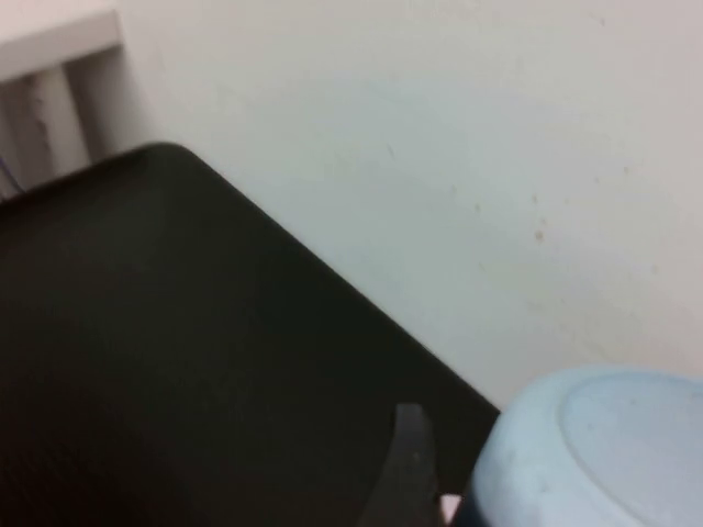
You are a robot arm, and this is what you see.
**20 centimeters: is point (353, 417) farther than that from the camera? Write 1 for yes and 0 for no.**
1

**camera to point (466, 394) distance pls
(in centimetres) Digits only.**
44.1

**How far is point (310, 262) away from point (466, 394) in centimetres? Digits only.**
15.8

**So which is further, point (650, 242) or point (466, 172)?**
point (466, 172)

